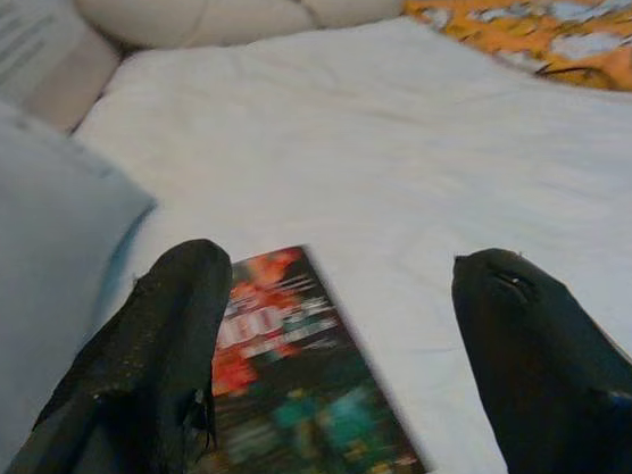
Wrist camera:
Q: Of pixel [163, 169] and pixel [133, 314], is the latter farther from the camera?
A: No.
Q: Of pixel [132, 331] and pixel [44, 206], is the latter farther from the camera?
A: Yes.
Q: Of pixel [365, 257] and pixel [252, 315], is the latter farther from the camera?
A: No.
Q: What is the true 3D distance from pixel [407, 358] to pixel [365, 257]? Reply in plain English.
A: About 11.5 cm.
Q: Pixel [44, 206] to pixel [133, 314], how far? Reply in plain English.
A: 29.9 cm
